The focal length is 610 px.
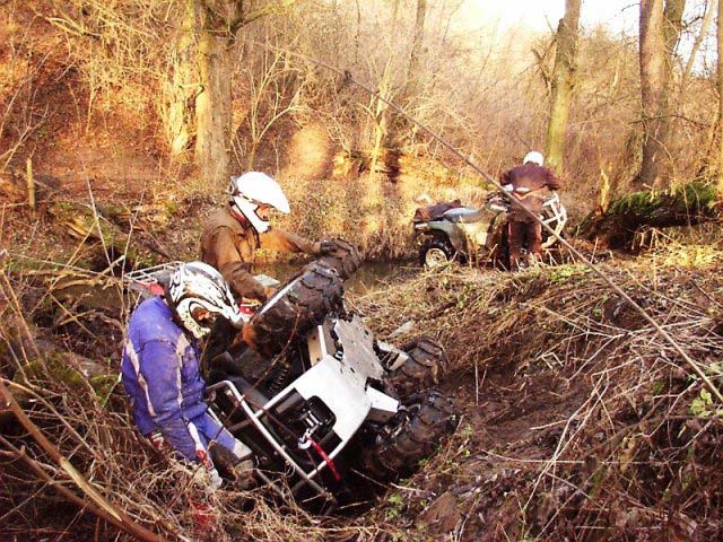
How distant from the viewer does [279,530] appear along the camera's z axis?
3.21m

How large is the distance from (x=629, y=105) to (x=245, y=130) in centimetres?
1088

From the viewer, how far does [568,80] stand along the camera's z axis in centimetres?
1423

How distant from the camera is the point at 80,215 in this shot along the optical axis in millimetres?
10984

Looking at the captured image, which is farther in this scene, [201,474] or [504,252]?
[504,252]

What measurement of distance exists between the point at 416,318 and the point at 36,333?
378 cm

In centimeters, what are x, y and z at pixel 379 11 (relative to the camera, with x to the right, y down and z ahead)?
(58, -855, 2023)

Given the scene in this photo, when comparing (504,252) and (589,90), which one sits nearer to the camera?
(504,252)

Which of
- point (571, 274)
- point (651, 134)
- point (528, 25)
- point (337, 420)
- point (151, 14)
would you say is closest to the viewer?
point (337, 420)

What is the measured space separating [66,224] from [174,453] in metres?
8.83

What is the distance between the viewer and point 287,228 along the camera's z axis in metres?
14.4

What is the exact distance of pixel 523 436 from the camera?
392 cm

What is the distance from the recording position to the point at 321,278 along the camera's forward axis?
3.72 m

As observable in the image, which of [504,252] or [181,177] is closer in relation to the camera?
[504,252]

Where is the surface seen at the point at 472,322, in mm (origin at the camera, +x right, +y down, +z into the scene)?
(1044, 482, 5758)

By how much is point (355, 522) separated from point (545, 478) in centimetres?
112

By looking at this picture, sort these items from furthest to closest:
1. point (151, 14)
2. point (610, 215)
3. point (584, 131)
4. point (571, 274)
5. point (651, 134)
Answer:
point (584, 131) > point (151, 14) > point (651, 134) > point (610, 215) > point (571, 274)

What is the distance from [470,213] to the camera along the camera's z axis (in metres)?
9.45

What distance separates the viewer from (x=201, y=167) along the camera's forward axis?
1496 cm

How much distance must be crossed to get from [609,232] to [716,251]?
3.07 meters

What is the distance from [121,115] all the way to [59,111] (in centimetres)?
154

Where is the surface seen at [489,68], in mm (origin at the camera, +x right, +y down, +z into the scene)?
(4499, -7116, 21531)

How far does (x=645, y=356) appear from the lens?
3.38 meters
